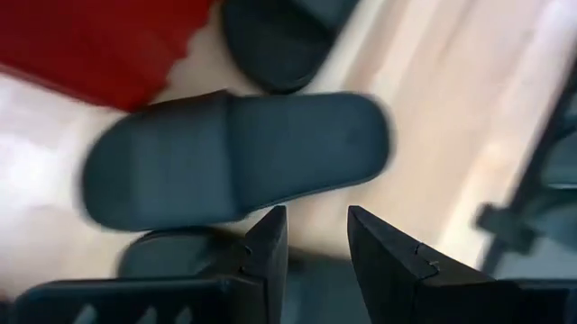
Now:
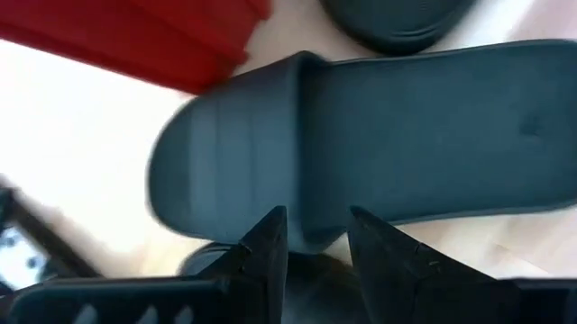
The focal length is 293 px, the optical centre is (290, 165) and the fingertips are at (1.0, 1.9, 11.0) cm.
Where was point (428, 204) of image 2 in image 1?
[306, 183]
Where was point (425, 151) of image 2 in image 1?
[301, 152]
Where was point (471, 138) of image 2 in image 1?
[324, 144]
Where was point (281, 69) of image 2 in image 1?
[210, 100]
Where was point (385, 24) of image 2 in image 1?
[274, 75]
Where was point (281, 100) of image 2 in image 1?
[213, 120]
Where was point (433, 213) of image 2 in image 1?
[309, 188]
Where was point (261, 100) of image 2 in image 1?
[197, 119]
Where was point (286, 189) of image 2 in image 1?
[221, 183]
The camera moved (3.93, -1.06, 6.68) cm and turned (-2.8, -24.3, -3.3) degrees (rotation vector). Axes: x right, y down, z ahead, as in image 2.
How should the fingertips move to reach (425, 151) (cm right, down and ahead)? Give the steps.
In image 1: (301, 152)
Lens distortion: small, but the point shifts too little to triangulate reliably
Depth ~ 13.9 cm
Right of the camera = (x - centre x) * depth / focal length = (425 - 290) * 13.9 / 293 = 6.4 cm
Down from the camera = (y - centre y) * depth / focal length = (151 - 165) * 13.9 / 293 = -0.7 cm
From the fingertips = (right, down, depth) - fingertips = (6.4, -0.7, 13.9) - (1.0, 1.9, 11.0) = (5.4, -2.6, 2.9) cm
Would the fingertips close on that exact spot? no
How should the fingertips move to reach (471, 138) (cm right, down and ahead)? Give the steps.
In image 1: (324, 144)
Lens distortion: small
Corrected for the turn = (324, 144) rotated by (2.8, 24.3, 3.3) degrees = (468, 131)
Disparity in y = 131 - 138 = -7 px, too small to triangulate
Depth ~ 13.3 cm
Right of the camera = (x - centre x) * depth / focal length = (471 - 290) * 13.3 / 293 = 8.2 cm
Down from the camera = (y - centre y) * depth / focal length = (138 - 165) * 13.3 / 293 = -1.2 cm
From the fingertips = (right, down, depth) - fingertips = (8.2, -1.2, 13.3) - (1.0, 1.9, 11.0) = (7.2, -3.1, 2.3) cm
Would the fingertips close on that exact spot? no
